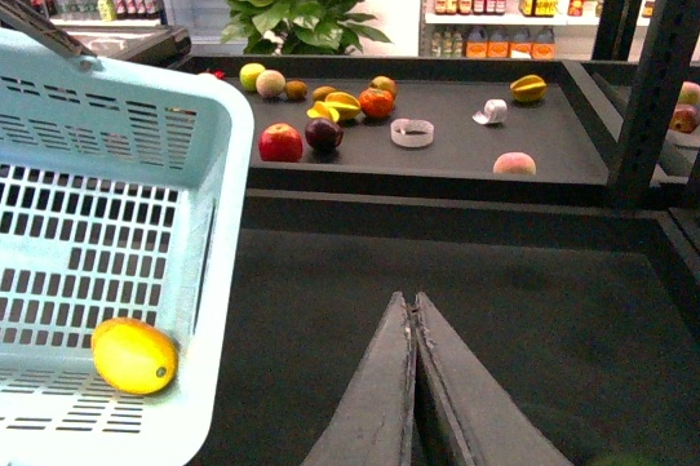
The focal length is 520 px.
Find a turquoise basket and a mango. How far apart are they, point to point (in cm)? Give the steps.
Turquoise basket: at (220, 261), depth: about 37.3 cm
Mango: at (134, 356), depth: about 43.1 cm
Gap across the image: about 12.5 cm
Depth gap = 43.1 - 37.3 = 5.8 cm
Distance = sqrt(gap across the image^2 + depth gap^2) = sqrt(12.5^2 + 5.8^2) = 13.8 cm
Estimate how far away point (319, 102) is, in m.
1.249
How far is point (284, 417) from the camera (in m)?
0.068
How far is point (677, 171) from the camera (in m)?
0.943
